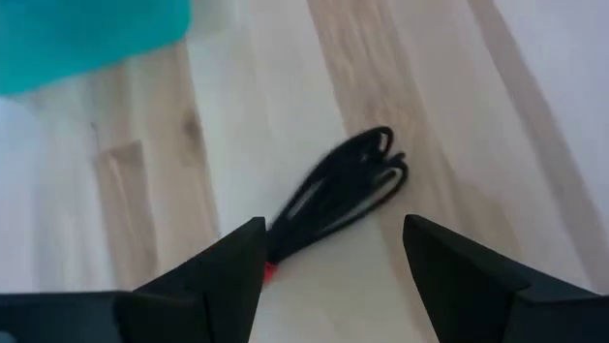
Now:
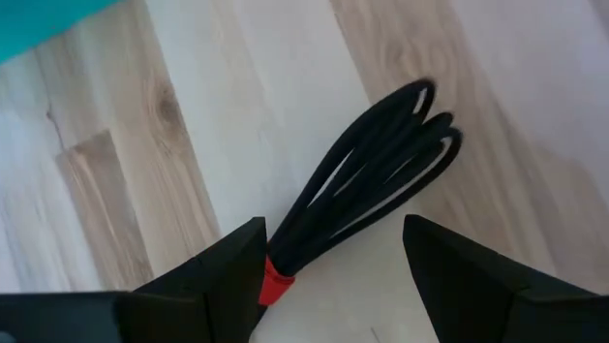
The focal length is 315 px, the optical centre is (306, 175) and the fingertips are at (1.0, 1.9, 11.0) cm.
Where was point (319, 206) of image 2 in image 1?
[302, 211]
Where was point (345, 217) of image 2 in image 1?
[320, 220]
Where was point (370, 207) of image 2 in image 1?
[338, 215]
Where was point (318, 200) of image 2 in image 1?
[302, 206]
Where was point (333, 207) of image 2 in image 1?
[314, 212]
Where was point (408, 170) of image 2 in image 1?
[368, 189]
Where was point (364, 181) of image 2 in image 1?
[338, 195]
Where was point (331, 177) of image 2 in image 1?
[312, 189]
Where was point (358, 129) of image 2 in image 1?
[336, 156]
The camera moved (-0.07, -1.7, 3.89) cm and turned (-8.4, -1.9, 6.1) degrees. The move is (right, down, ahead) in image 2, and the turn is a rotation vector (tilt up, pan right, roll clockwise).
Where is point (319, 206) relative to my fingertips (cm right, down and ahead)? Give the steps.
Match in image 1: (302, 211)
Lens distortion: small
With the camera's turn undone = (302, 211) rotated by (8.4, 1.9, -6.1) degrees = (314, 164)
Shift in y = 164 - 206 = -42 px
Pixels from centre = 164 - 175 = -11 px
Depth = (focal length · move down - pixels from centre · move ahead) / shift = (315 · (-1.7) - (-11) · 3.89) / (-42) = (-535.5 - (-42.79)) / (-42) = -492.71 / (-42) = 11.7 cm
Right of the camera = (x - centre x) · depth / focal length = (319 - 306) · 11.7 / 315 = 0.5 cm
Down from the camera = (y - centre y) · depth / focal length = (206 - 175) · 11.7 / 315 = 1.2 cm
Offset = (right, down, depth) - fingertips = (0.5, 1.2, 11.7) - (1.0, 1.9, 11.0) = (-0.5, -0.7, 0.7) cm
Between the fingers? maybe
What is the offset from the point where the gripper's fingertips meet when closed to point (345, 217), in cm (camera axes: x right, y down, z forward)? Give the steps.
Match in image 1: (320, 220)
Lens distortion: small
With the camera's turn undone = (320, 220) rotated by (8.4, 1.9, -6.1) degrees = (333, 171)
Shift in y = 171 - 217 = -46 px
Pixels from centre = 171 - 175 = -4 px
Depth = (focal length · move down - pixels from centre · move ahead) / shift = (315 · (-1.7) - (-4) · 3.89) / (-46) = (-535.5 - (-15.56)) / (-46) = -519.94 / (-46) = 11.3 cm
Right of the camera = (x - centre x) · depth / focal length = (345 - 306) · 11.3 / 315 = 1.4 cm
Down from the camera = (y - centre y) · depth / focal length = (217 - 175) · 11.3 / 315 = 1.5 cm
Offset = (right, down, depth) - fingertips = (1.4, 1.5, 11.3) - (1.0, 1.9, 11.0) = (0.4, -0.4, 0.3) cm
Between the fingers? yes
